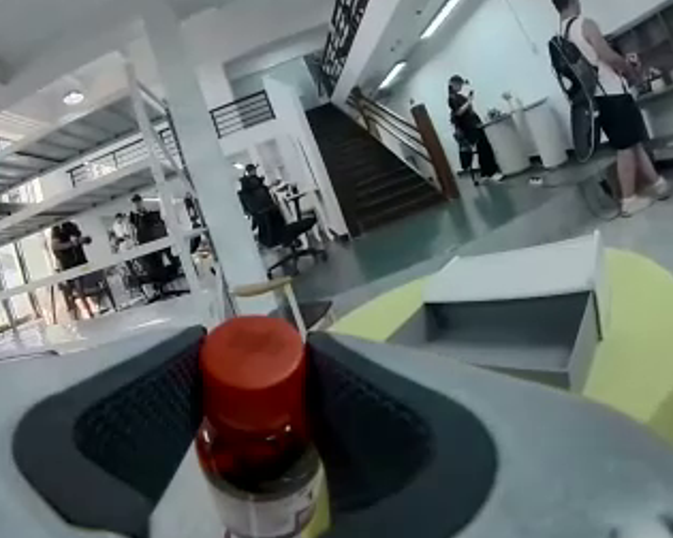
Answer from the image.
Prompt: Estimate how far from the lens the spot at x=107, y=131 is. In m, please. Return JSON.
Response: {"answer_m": 1.7}

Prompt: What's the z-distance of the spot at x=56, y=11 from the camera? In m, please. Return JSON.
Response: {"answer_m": 1.3}

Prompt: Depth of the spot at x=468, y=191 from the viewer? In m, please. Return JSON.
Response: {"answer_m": 4.1}

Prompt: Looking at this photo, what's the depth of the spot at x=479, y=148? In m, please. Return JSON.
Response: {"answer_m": 4.2}

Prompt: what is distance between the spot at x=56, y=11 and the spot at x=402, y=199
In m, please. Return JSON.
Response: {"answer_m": 4.3}

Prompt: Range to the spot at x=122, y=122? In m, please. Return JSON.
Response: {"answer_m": 1.6}

